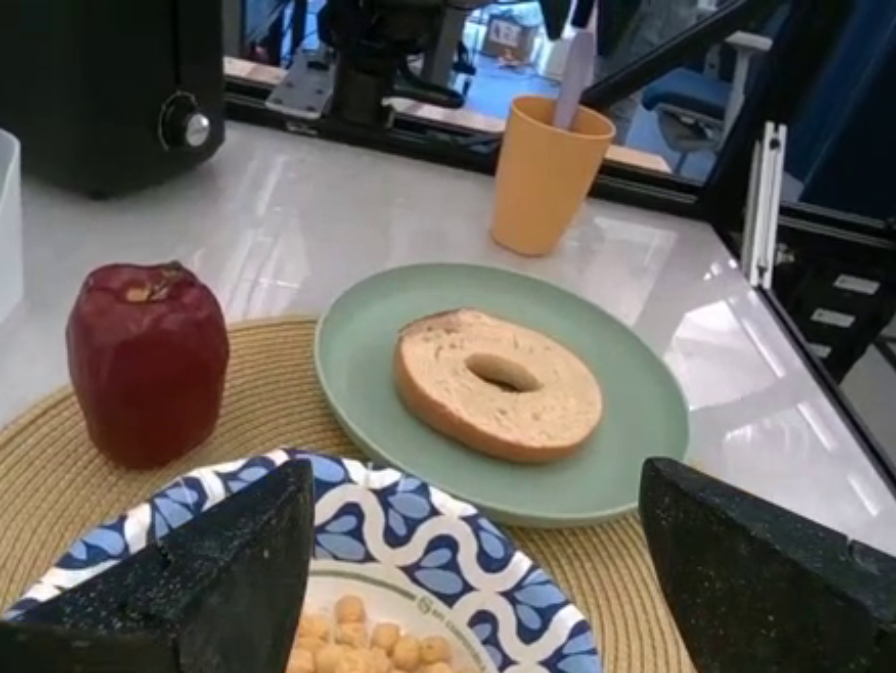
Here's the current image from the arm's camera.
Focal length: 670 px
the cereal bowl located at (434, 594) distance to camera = 24.4 centimeters
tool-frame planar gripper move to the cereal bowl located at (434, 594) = 0.5 centimeters left / 10.4 centimeters down
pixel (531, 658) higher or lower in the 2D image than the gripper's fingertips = lower
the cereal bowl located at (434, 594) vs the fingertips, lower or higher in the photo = lower
